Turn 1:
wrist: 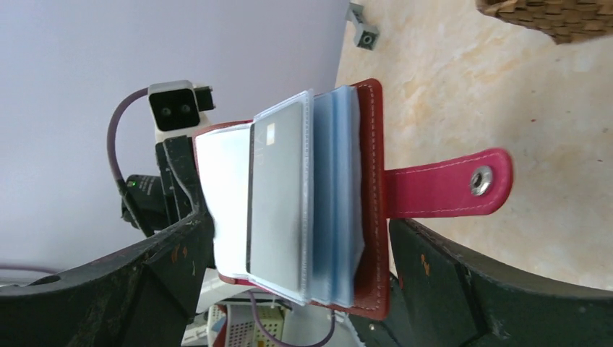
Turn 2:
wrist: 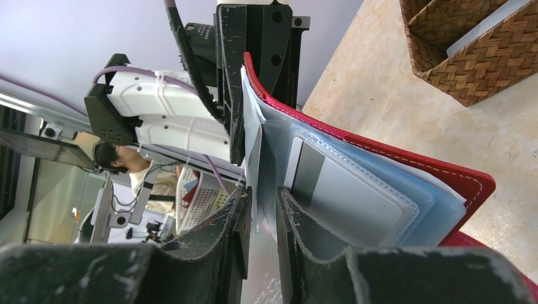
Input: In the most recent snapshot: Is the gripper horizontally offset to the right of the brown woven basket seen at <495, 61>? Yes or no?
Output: No.
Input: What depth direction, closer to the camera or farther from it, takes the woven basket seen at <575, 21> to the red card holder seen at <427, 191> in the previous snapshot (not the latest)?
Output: closer
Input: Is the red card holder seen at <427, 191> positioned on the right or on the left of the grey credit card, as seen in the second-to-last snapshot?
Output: right
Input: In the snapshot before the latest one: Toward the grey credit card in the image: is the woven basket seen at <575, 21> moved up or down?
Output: down
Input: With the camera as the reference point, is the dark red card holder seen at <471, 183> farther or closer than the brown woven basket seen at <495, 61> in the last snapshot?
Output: closer
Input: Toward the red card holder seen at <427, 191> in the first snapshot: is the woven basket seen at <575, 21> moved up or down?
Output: down
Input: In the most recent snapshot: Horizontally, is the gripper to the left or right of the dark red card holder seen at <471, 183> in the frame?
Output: left
